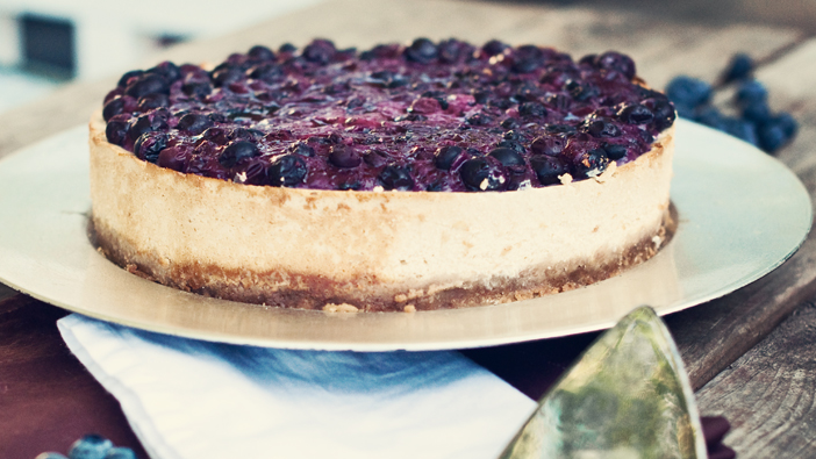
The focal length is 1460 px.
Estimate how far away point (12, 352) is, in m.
0.530
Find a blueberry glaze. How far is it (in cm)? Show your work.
Location: (392, 117)
Opposite edges: (108, 117), (671, 113)
Apparent span = √((671 - 108)² + (117 - 113)²) = 563 px
Real span ≈ 22.4 cm
Depth = focal length · real span / apparent span = 1460 · 22.4 / 563 = 58.1 cm
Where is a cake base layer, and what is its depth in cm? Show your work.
Location: (369, 285)
Opposite edges: (108, 257), (671, 238)
Apparent span = √((671 - 108)² + (257 - 238)²) = 563 px
Real span ≈ 20.8 cm
Depth = focal length · real span / apparent span = 1460 · 20.8 / 563 = 53.9 cm
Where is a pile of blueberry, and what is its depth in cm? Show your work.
Location: (743, 104)
Opposite edges: (672, 79), (795, 133)
Apparent span = √((795 - 672)² + (133 - 79)²) = 134 px
Real span ≈ 6.9 cm
Depth = focal length · real span / apparent span = 1460 · 6.9 / 134 = 75.2 cm
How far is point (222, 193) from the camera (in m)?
0.530
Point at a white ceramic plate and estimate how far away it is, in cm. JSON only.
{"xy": [78, 278], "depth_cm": 54.5}
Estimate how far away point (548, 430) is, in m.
0.439
